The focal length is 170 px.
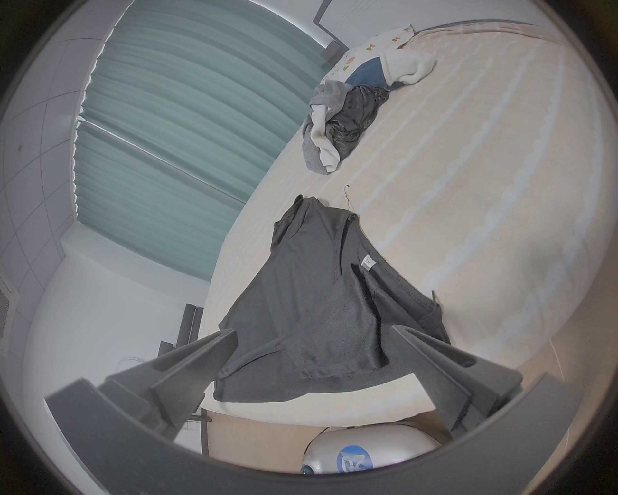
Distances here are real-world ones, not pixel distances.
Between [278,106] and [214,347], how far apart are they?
1.72m

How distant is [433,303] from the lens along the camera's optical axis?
12.1cm

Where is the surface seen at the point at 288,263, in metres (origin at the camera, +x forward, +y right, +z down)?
(0.358, -0.044, 0.036)

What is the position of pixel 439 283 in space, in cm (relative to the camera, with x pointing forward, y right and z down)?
(12.8, 12.0, 3.3)

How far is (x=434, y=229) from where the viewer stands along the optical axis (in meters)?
0.15

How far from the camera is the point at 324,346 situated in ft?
0.62

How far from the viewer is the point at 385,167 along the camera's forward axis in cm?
24.6

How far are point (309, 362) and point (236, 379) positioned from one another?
29.4cm

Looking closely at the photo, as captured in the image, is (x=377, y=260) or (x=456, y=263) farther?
(x=377, y=260)

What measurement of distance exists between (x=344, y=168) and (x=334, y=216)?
141 mm

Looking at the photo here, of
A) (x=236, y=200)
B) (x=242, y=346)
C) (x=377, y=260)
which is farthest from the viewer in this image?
(x=236, y=200)

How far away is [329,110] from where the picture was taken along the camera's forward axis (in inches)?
12.19

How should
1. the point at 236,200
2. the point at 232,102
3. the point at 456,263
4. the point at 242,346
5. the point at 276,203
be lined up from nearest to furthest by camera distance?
1. the point at 456,263
2. the point at 242,346
3. the point at 276,203
4. the point at 232,102
5. the point at 236,200

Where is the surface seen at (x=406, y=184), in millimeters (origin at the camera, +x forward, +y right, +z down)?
(201, 134, -86)

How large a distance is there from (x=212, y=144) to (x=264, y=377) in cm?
176.3

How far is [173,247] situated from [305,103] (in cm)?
232.1

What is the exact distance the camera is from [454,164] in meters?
0.15

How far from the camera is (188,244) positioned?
1917 mm

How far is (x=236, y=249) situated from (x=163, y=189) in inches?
55.19

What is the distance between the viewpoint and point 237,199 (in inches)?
66.40

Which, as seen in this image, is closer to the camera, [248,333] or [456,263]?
[456,263]

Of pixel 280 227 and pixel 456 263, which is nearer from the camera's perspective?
pixel 456 263

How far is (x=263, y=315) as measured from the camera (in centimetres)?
35.5
